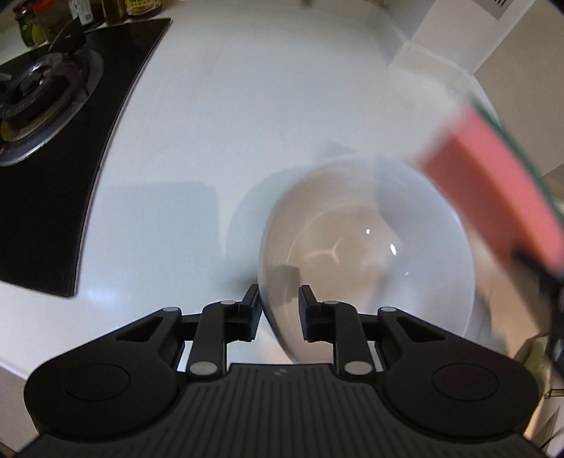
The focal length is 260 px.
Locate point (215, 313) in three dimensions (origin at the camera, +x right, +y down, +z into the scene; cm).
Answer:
(-2.4, 3.0, 9.0)

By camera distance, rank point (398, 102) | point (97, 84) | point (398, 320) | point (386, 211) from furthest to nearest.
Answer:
point (398, 102) > point (97, 84) > point (386, 211) > point (398, 320)

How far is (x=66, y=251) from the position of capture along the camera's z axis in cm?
17.0

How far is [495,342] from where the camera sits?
0.231 metres

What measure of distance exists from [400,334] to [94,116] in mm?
318

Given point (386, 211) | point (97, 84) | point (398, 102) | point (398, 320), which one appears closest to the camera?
point (398, 320)

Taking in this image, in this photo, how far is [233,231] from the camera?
0.212 meters

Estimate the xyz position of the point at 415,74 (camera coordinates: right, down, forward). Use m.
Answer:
(0.222, -0.261, 0.342)

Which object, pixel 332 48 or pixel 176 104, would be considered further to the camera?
pixel 332 48

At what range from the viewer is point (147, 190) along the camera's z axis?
0.207m

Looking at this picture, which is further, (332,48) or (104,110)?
(332,48)

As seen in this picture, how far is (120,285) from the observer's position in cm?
17.8

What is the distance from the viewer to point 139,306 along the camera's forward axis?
0.580 feet

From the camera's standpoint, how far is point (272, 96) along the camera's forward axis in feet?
0.873

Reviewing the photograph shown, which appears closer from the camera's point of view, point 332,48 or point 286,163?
point 286,163

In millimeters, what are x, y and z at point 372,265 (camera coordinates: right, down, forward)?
(73, 29, 204)

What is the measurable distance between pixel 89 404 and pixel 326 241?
0.179m

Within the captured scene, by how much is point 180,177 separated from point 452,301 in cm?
24.9

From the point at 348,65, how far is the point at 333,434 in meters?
0.399

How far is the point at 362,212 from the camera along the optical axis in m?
0.195

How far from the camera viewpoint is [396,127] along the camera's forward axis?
0.291m

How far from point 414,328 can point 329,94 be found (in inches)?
11.22

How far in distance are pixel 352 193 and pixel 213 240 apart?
11.4 cm
